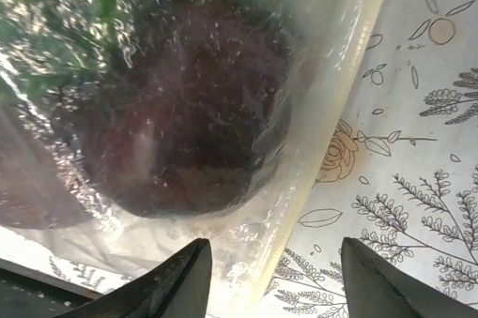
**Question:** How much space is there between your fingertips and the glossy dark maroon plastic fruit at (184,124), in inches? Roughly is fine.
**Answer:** The fingertips are 2 in from the glossy dark maroon plastic fruit at (184,124).

